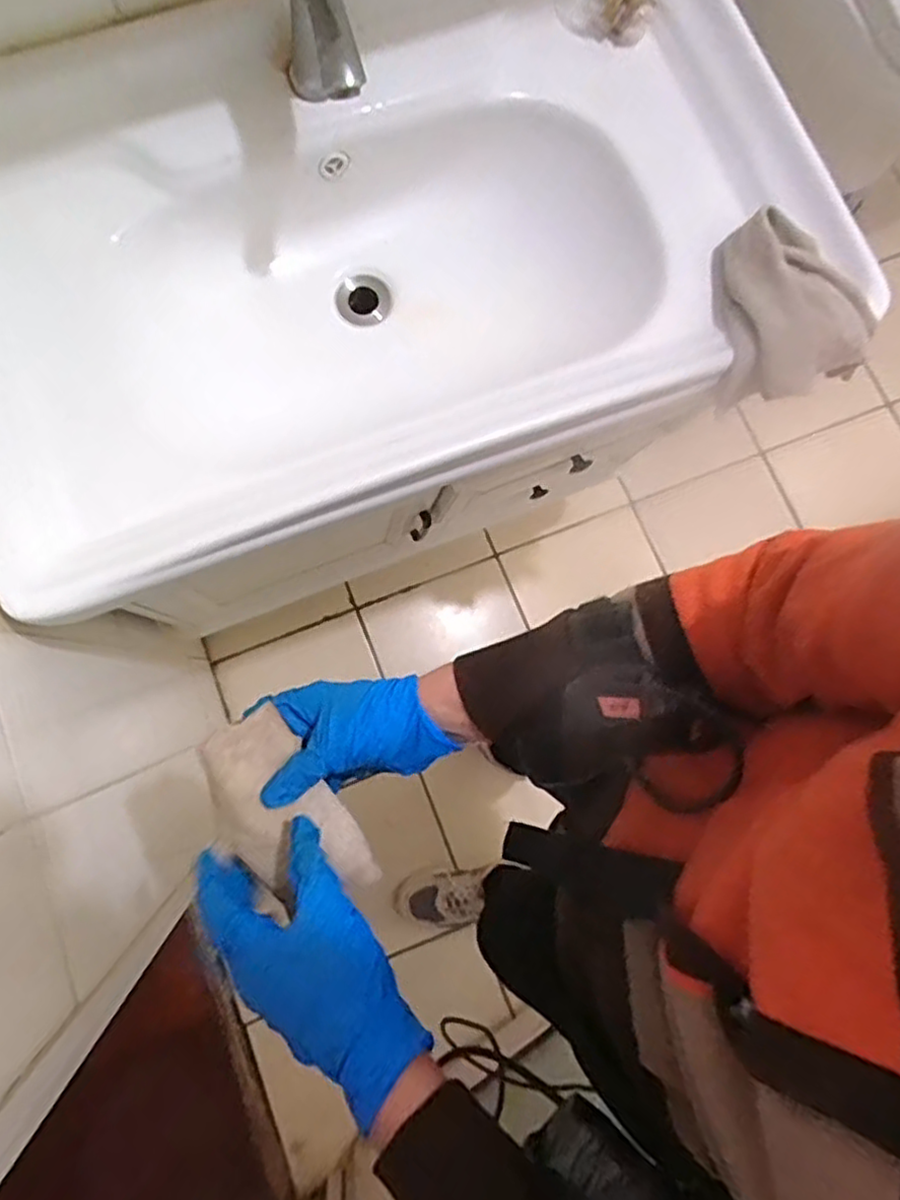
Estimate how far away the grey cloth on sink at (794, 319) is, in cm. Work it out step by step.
Edge pixels: (774, 206), (774, 399)
Physical size ≈ 17.2 cm
Size in the image = 399 - 206 = 193 px
Focal length ≈ 670 px
Distance = focal length × physical size / size in the image = 670 × 17.2 / 193 = 59.7 cm
